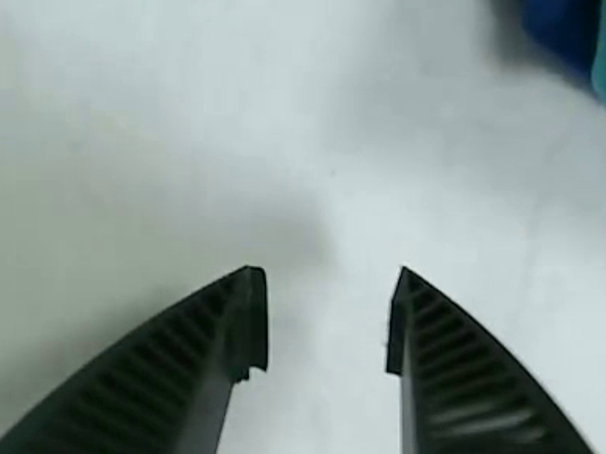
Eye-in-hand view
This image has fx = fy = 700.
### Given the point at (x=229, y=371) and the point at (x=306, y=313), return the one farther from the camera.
Between the point at (x=306, y=313) and the point at (x=229, y=371), the one that lies farther from the camera is the point at (x=306, y=313).

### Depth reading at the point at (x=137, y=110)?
The depth of the point at (x=137, y=110) is 133 mm.

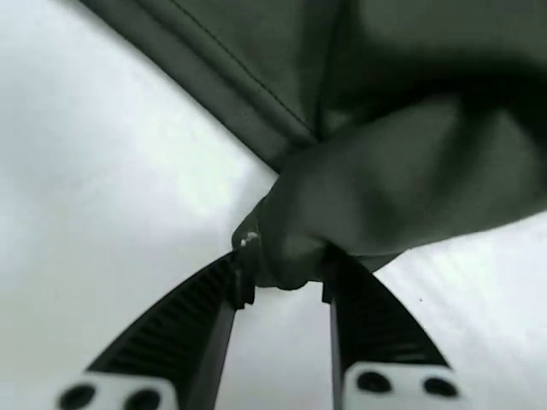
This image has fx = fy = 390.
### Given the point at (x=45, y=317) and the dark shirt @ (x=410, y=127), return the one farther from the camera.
Between the dark shirt @ (x=410, y=127) and the point at (x=45, y=317), the one that lies farther from the camera is the point at (x=45, y=317).

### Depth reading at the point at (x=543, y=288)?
The depth of the point at (x=543, y=288) is 131 mm.

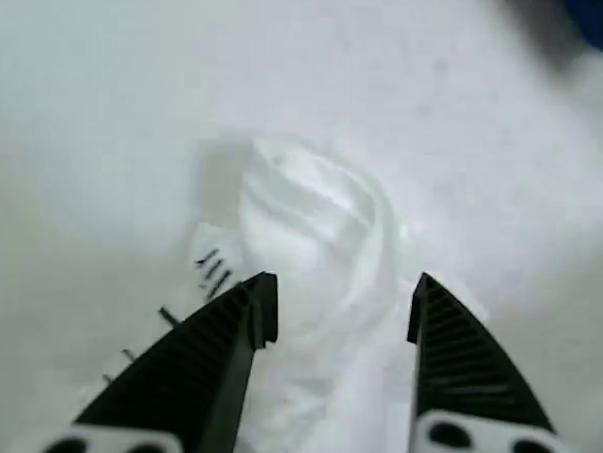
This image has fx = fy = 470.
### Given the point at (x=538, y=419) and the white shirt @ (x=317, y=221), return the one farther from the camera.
Between the white shirt @ (x=317, y=221) and the point at (x=538, y=419), the one that lies farther from the camera is the white shirt @ (x=317, y=221).

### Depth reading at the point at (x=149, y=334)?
The depth of the point at (x=149, y=334) is 232 mm.

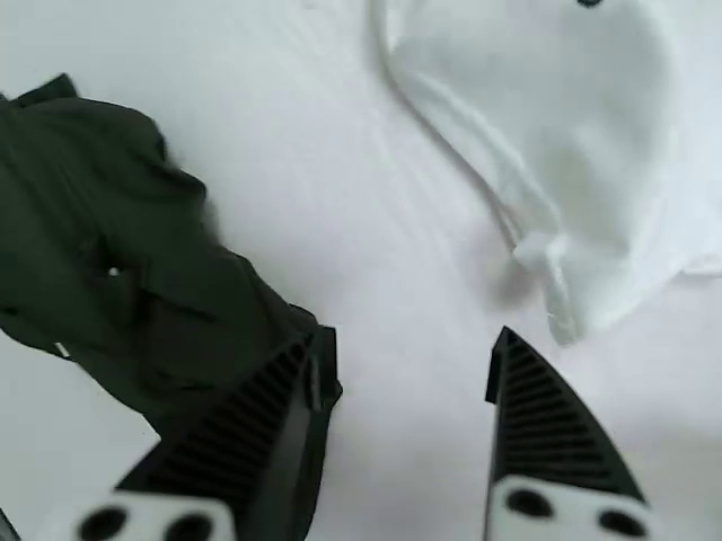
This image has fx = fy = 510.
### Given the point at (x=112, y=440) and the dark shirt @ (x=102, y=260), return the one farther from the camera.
Between the dark shirt @ (x=102, y=260) and the point at (x=112, y=440), the one that lies farther from the camera is the point at (x=112, y=440).

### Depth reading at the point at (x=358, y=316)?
The depth of the point at (x=358, y=316) is 242 mm.

